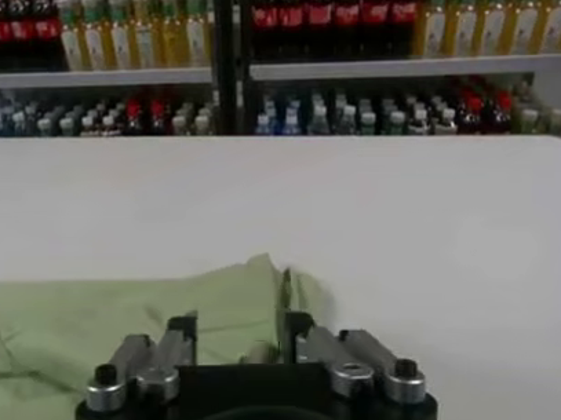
<question>In this picture, how far from the camera is pixel (150,44)? (Unit: centimetres)</question>
<answer>124.3</answer>
<question>What's the 3D distance pixel (403,175) to pixel (217,340)? (Unit: centimetres)</question>
<answer>30.8</answer>
<question>what depth is pixel (94,354) at
(Unit: centimetres)</question>
<answer>29.1</answer>
